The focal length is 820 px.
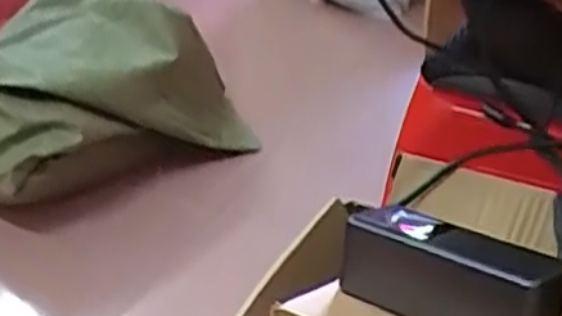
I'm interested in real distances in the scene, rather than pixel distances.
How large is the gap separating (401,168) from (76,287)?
86.6 cm

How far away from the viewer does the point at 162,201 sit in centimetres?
133.9

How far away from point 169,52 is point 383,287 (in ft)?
2.924

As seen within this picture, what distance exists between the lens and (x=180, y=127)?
1365 millimetres

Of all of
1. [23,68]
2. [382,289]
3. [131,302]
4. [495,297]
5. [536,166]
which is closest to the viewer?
[495,297]

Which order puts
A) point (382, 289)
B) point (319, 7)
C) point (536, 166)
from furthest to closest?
point (319, 7), point (536, 166), point (382, 289)

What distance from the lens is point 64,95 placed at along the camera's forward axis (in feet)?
3.904

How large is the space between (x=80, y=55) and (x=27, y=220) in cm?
26.1

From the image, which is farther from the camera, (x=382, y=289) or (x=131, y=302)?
(x=131, y=302)

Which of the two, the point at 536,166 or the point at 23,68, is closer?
the point at 536,166

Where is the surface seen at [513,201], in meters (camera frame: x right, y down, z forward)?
(0.165, 0.030, 0.570)

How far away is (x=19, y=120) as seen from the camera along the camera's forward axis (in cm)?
114.1

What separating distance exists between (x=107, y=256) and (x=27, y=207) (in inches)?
5.79

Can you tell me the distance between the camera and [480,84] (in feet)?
2.193

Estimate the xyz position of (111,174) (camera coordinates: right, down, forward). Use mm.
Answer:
(-271, 27, 1346)

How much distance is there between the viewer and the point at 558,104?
0.665 m

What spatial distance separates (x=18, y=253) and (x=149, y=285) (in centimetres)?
21.7

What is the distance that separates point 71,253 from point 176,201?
0.189 m

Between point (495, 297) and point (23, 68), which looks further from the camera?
point (23, 68)

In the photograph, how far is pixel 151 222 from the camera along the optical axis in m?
1.342

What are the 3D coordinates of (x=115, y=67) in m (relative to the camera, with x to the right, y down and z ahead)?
(-0.255, -0.139, 1.309)

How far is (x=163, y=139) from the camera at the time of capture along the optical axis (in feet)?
4.479

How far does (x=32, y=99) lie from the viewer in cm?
115.5
